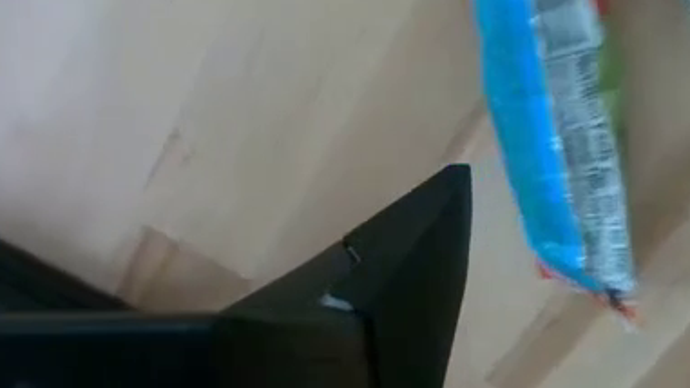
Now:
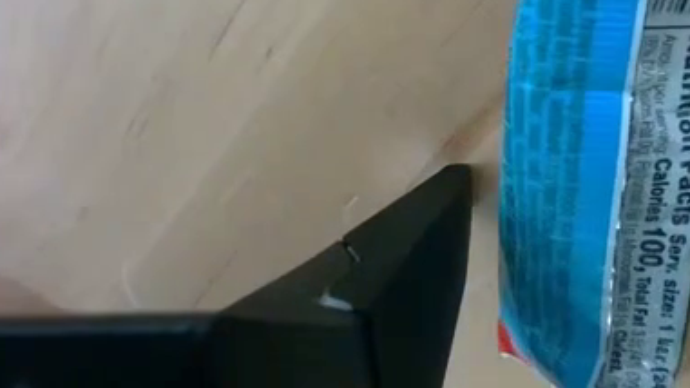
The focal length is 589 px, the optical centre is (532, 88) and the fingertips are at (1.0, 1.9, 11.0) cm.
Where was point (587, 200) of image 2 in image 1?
[546, 157]
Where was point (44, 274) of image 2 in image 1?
[219, 249]
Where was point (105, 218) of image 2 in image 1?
[254, 210]
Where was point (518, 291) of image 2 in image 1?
[528, 220]
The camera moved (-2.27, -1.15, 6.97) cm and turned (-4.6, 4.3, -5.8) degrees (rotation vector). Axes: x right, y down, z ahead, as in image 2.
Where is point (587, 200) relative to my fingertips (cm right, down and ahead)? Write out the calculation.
In image 1: (546, 157)
Lens distortion: small
Corrected for the turn = (546, 157) rotated by (4.6, -4.3, 5.8) degrees = (497, 108)
Parallax in y = 108 - 200 = -92 px
Pixels from centre = 108 - 88 = 20 px
Depth = (focal length * move down - pixels from centre * move ahead) / parallax = (589 * (-1.15) - 20 * 6.97) / (-92) = (-677.35 - 139.4) / (-92) = -816.75 / (-92) = 8.9 cm
Right of the camera = (x - centre x) * depth / focal length = (587 - 532) * 8.9 / 589 = 0.8 cm
Down from the camera = (y - centre y) * depth / focal length = (200 - 88) * 8.9 / 589 = 1.7 cm
Offset = (right, down, depth) - fingertips = (0.8, 1.7, 8.9) - (1.0, 1.9, 11.0) = (-0.2, -0.2, -2.1) cm
Between the fingers? yes
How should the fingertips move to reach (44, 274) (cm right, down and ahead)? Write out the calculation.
In image 1: (219, 249)
Lens distortion: small
Corrected for the turn = (219, 249) rotated by (4.6, -4.3, 5.8) degrees = (153, 170)
Parallax in x = 153 - 44 = 109 px
Pixels from centre = 153 - 532 = -379 px
Depth = (focal length * move right - pixels from centre * move ahead) / parallax = (589 * (-2.27) - (-379) * 6.97) / 109 = (-1337.03 - (-2641.63)) / 109 = 1304.6 / 109 = 12.0 cm
Right of the camera = (x - centre x) * depth / focal length = (44 - 532) * 12.0 / 589 = -9.9 cm
Down from the camera = (y - centre y) * depth / focal length = (274 - 88) * 12.0 / 589 = 3.8 cm
Offset = (right, down, depth) - fingertips = (-9.9, 3.8, 12.0) - (1.0, 1.9, 11.0) = (-10.9, 1.9, 1.0) cm
Between the fingers? no
